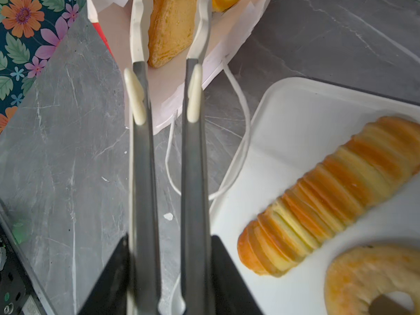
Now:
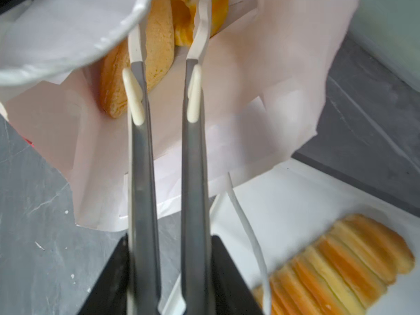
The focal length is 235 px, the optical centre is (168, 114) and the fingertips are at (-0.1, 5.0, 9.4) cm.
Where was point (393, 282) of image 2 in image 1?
out of view
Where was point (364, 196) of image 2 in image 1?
[391, 104]
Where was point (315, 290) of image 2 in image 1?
[342, 173]
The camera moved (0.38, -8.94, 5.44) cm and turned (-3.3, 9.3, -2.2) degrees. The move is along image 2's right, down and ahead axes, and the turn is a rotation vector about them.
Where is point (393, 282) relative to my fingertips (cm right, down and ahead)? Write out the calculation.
Same point in image 1: out of view, so can't triangulate
Depth ≈ 18.7 cm
Right of the camera ≈ 17.9 cm
Down from the camera ≈ 12.7 cm
From the fingertips = (right, down, depth) - fingertips = (17.9, 12.7, 18.7) - (-0.1, 5.0, 9.4) = (18.0, 7.7, 9.3) cm
Would closing now pinch that exact spot? no
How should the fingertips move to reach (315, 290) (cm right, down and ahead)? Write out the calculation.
Same point in image 1: (342, 173)
Lens distortion: small
Corrected for the turn = (342, 173) rotated by (3.3, -9.3, 2.2) degrees = (285, 159)
Disparity in y = 159 - 290 = -131 px
Pixels from centre = 159 - 114 = 45 px
Depth = (focal length × move down - pixels from centre × move ahead) / disparity = (235 × (-8.94) - 45 × 5.44) / (-131) = (-2100.9 - 244.8) / (-131) = -2345.7 / (-131) = 17.9 cm
Right of the camera ≈ 11.2 cm
Down from the camera ≈ 12.7 cm
From the fingertips = (right, down, depth) - fingertips = (11.2, 12.7, 17.9) - (-0.1, 5.0, 9.4) = (11.3, 7.7, 8.5) cm
Would closing now pinch that exact spot? no
